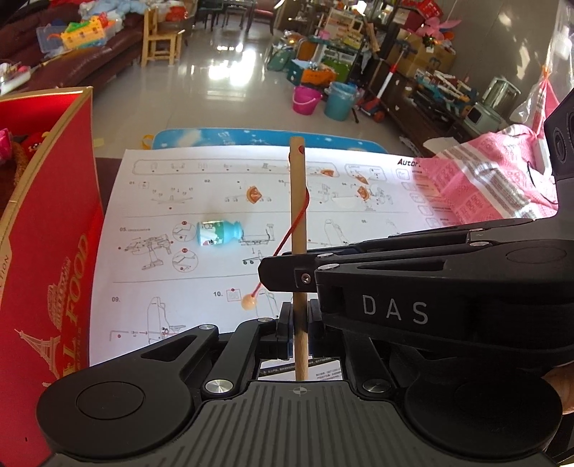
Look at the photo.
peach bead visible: yes
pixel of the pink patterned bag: (484, 180)
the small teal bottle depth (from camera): 34.7 centimetres
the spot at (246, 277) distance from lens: 35.0 centimetres
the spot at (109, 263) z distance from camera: 29.4 centimetres
